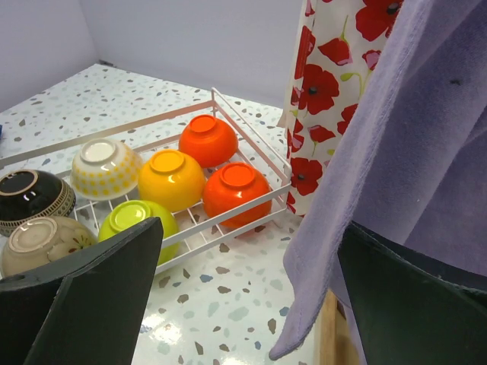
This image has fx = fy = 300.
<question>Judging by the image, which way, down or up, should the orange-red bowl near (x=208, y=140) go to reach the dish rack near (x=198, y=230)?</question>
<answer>Down.</answer>
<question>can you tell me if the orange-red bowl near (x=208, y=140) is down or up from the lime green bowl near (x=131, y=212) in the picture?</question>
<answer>Up.</answer>
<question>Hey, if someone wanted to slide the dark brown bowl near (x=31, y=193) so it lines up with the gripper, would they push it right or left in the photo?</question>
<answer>Right.</answer>
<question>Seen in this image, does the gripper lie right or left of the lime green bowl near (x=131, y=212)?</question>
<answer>Right.</answer>
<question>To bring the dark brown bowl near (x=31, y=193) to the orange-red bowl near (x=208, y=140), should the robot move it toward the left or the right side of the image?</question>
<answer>Right.</answer>
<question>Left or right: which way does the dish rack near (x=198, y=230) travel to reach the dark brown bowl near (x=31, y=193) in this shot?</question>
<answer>Left.</answer>
